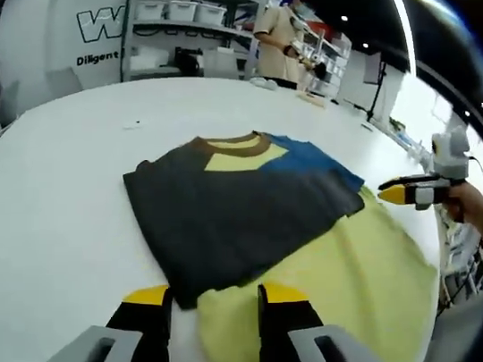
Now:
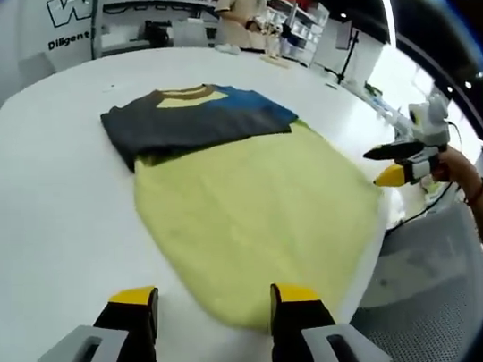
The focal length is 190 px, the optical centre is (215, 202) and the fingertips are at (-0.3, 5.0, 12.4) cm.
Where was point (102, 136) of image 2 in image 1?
[124, 208]
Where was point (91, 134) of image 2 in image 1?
[110, 201]
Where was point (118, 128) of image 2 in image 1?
[148, 199]
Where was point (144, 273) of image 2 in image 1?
out of view
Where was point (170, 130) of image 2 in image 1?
[225, 212]
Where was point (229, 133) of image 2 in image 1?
[310, 218]
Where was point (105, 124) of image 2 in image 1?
[129, 190]
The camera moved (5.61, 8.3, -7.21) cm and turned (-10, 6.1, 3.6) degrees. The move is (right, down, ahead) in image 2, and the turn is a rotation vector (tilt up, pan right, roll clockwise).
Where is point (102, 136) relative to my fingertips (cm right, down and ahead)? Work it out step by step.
Match in image 1: (124, 208)
Lens distortion: too large to triangulate
Depth by eye ≈ 22.6 cm
Right of the camera ≈ -16.2 cm
Down from the camera ≈ -9.5 cm
From the fingertips = (right, down, depth) - fingertips = (-16.2, -9.5, 22.6) - (-0.3, 5.0, 12.4) = (-15.9, -14.5, 10.2) cm
Would closing now pinch that exact spot? no
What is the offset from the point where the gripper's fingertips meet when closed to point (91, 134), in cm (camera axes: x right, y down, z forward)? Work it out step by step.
Match in image 1: (110, 201)
Lens distortion: too large to triangulate
Depth by eye ≈ 22.5 cm
Right of the camera ≈ -18.4 cm
Down from the camera ≈ -10.1 cm
From the fingertips = (right, down, depth) - fingertips = (-18.4, -10.1, 22.5) - (-0.3, 5.0, 12.4) = (-18.1, -15.1, 10.1) cm
Would closing now pinch that exact spot? no
